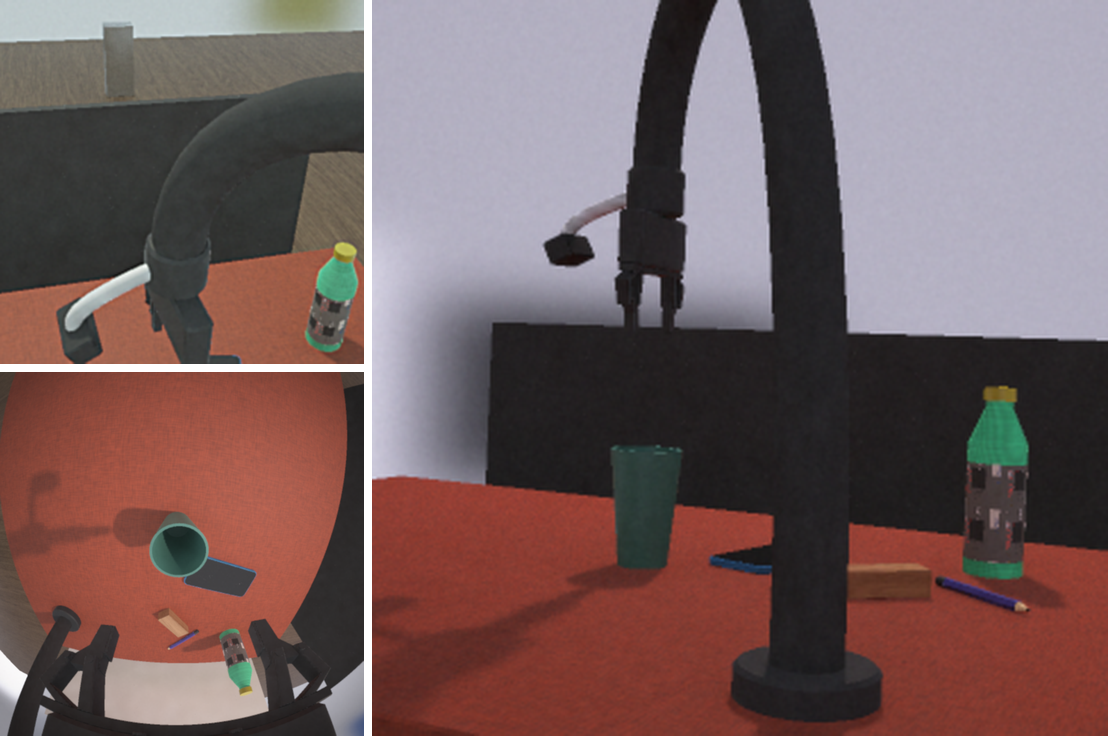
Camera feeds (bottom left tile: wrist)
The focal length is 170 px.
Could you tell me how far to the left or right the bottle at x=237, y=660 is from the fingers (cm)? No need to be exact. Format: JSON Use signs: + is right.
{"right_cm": 13}
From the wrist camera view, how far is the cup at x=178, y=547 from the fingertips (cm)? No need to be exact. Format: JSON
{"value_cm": 18}
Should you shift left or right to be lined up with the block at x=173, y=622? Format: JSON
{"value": "left"}
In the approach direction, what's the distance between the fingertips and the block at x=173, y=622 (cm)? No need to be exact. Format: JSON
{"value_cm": 20}
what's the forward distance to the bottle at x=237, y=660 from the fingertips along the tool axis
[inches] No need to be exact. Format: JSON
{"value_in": 5}
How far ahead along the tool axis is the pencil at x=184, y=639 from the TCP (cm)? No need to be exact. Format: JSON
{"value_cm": 21}
